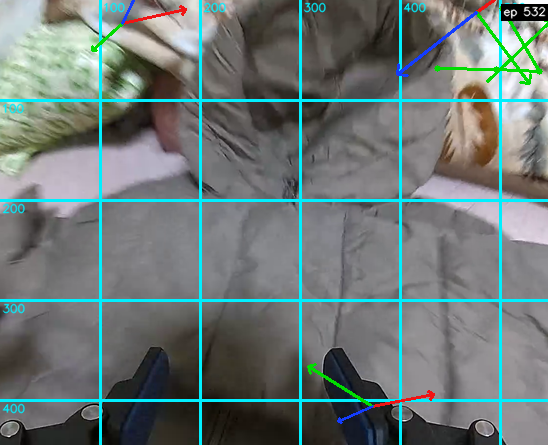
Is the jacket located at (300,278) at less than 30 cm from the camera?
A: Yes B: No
A
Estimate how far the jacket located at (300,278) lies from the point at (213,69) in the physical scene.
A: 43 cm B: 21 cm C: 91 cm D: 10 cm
B
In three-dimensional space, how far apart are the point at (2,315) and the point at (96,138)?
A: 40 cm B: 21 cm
A
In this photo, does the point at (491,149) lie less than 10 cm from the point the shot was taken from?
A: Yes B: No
B
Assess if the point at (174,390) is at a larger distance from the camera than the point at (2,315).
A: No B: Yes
A
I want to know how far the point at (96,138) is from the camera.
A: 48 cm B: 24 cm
A
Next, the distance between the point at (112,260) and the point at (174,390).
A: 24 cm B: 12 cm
B
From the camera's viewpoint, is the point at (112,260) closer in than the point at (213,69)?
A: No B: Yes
B
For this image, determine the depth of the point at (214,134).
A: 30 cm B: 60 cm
A
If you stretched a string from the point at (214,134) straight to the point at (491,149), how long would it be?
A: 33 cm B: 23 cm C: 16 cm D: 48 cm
A
